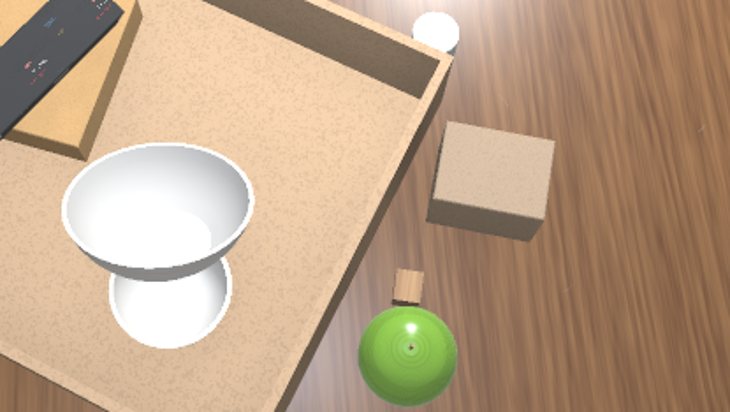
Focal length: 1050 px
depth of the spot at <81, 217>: 66.4 cm
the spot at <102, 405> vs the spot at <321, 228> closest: The spot at <102, 405>
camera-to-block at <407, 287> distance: 70.3 cm
